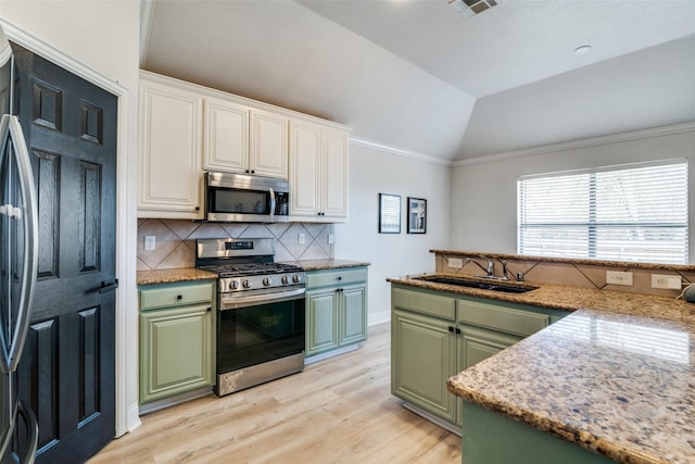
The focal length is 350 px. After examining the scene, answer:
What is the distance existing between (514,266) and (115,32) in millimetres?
2877

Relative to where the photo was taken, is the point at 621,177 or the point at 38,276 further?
the point at 621,177

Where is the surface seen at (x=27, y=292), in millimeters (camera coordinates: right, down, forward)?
(-1144, 218, 1237)

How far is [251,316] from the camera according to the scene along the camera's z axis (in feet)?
8.80

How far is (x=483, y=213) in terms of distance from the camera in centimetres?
543

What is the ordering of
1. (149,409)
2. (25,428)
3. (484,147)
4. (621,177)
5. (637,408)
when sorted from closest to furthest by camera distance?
(637,408) → (25,428) → (149,409) → (621,177) → (484,147)

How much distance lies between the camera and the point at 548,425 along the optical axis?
674mm

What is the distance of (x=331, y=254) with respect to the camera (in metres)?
4.06

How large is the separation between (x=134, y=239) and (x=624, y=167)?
517 cm

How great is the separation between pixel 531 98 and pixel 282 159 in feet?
10.3

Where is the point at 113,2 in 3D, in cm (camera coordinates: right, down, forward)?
(-133, -130, 197)

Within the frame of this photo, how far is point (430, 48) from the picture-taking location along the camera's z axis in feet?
10.6

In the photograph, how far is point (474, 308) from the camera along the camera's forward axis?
197 centimetres

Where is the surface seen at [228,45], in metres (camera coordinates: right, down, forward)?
(-0.95, -1.49, 2.76)

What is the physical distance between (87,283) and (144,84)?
147cm

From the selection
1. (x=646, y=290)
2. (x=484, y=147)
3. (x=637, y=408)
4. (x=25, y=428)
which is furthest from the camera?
(x=484, y=147)

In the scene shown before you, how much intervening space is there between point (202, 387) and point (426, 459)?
1638mm

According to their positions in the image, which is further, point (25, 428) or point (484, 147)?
point (484, 147)

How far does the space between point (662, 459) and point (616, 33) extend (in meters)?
3.67

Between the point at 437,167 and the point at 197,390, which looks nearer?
the point at 197,390

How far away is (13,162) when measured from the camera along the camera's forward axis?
1144mm

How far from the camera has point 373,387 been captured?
275 cm

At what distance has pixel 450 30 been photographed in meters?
2.94
